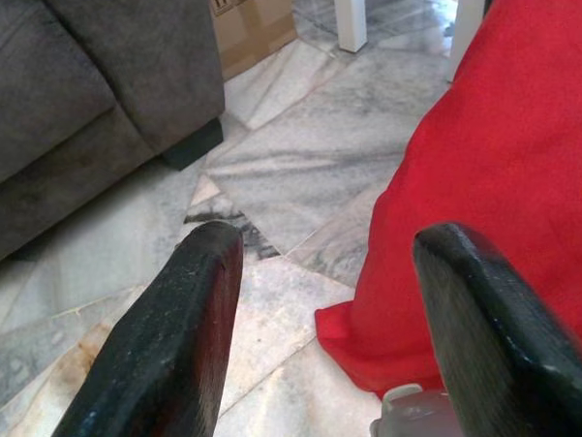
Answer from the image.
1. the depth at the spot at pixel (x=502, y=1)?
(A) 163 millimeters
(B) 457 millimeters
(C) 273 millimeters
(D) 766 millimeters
C
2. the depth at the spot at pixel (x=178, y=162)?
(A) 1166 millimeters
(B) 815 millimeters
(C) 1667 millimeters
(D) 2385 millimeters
B
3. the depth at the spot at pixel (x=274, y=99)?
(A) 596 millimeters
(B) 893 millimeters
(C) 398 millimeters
B
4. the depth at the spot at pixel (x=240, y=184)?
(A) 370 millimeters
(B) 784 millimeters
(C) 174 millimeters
B
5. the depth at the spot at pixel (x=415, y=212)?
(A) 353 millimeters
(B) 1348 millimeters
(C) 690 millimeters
A
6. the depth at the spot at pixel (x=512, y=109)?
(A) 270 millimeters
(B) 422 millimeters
A
